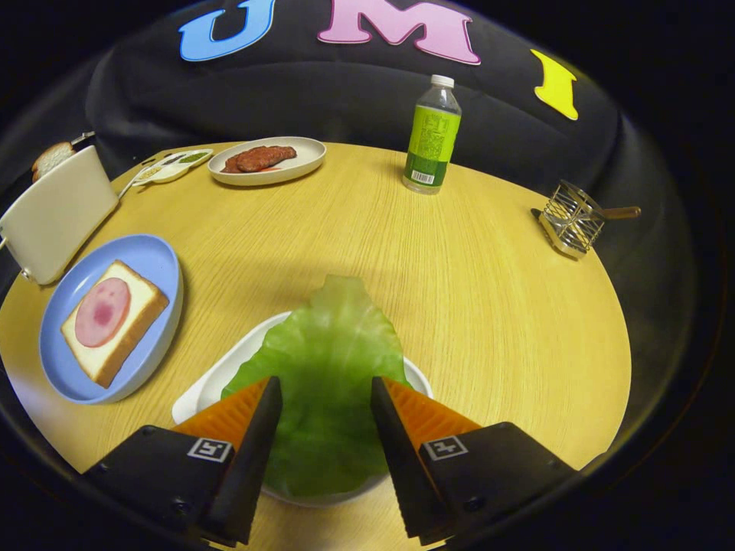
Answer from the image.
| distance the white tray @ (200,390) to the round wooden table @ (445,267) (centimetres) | 24.6 |
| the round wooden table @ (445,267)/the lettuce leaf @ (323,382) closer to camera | lettuce leaf |
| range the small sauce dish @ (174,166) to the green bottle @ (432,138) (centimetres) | 49.4 |
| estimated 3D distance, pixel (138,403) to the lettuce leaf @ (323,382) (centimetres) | 16.5 |
